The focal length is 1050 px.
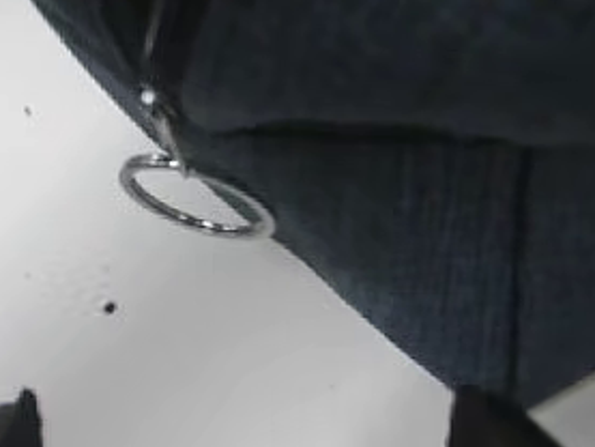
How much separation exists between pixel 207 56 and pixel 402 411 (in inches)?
5.30

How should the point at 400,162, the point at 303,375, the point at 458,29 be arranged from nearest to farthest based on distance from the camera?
the point at 458,29 → the point at 400,162 → the point at 303,375

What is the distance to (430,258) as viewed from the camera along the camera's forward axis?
171 mm

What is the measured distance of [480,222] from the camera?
162 millimetres

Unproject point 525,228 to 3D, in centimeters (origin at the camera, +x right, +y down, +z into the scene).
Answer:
(3.5, 0.1, 16.3)

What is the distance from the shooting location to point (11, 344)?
264 mm

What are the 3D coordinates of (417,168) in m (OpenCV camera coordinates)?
(0.017, -0.008, 0.153)

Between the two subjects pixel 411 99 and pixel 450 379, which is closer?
pixel 411 99

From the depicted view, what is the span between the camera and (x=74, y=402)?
10.02 inches

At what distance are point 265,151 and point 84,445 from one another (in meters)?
0.123

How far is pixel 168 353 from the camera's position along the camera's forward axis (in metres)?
0.253

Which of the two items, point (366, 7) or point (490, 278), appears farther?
point (490, 278)

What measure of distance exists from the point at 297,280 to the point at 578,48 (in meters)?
0.154

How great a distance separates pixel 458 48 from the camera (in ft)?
0.345

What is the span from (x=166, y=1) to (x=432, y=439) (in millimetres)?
142

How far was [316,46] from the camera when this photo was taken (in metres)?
0.112

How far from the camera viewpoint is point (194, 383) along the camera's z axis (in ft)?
0.817

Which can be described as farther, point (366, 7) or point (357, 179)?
point (357, 179)

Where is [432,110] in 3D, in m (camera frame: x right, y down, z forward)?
(0.015, -0.012, 0.115)

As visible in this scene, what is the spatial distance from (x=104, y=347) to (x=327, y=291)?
0.057 metres

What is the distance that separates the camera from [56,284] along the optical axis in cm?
26.7

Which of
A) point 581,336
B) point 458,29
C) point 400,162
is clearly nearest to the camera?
point 458,29

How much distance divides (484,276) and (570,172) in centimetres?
2.7
